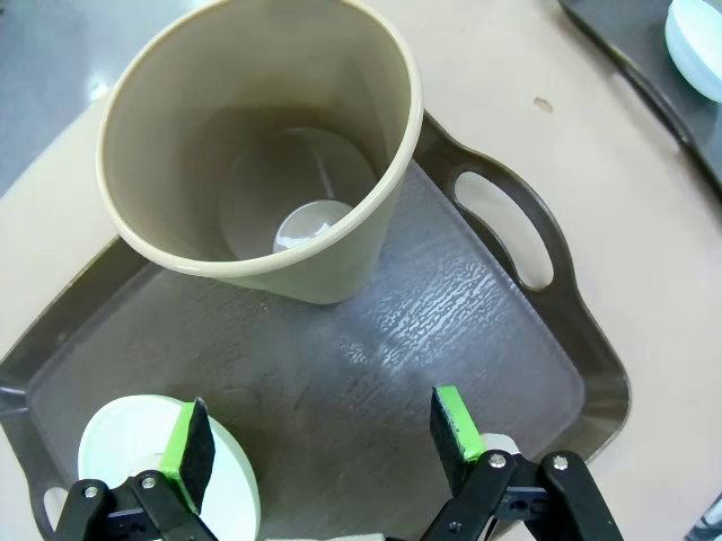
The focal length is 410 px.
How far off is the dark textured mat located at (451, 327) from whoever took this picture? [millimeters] 237 millimeters
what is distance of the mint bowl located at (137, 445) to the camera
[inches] 7.9 inches
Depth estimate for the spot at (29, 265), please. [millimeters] 270 millimeters
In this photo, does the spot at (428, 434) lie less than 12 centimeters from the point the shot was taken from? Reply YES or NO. NO
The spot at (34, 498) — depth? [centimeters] 21.1 centimeters
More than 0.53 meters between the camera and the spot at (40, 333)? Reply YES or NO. NO
